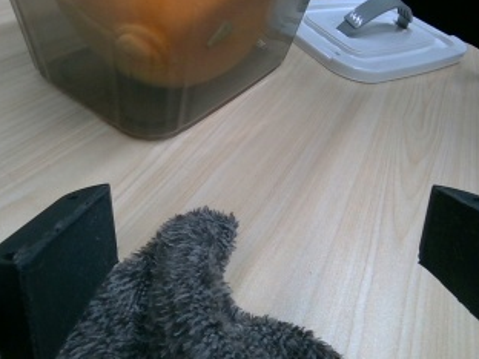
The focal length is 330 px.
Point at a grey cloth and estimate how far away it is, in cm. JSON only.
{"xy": [161, 313], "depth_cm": 10.9}
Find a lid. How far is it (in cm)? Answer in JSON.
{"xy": [395, 48], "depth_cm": 37.9}
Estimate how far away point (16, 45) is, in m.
0.262
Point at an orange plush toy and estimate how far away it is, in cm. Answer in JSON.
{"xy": [174, 36], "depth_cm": 16.0}
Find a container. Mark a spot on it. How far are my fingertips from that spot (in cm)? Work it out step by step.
Where the fingertips would meet: at (266, 196), depth ~ 11.4 cm
Container: at (152, 54), depth ~ 16.7 cm
Forward = object depth - fingertip depth = 16.7 - 11.4 = 5.3 cm
Right of the fingertips ~ -5.2 cm
Down from the fingertips ~ -6.8 cm
Total distance = sqrt(forward**2 + right**2 + down**2) = sqrt(5.3**2 + (-5.2)**2 + (-6.8)**2) = 10.1 cm
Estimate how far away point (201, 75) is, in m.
0.199
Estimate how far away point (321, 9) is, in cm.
41.9
